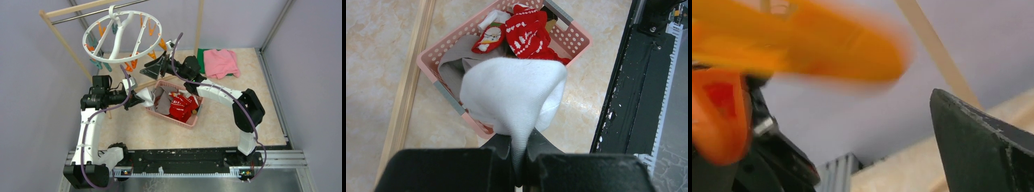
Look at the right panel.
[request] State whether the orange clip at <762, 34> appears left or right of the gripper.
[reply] Left.
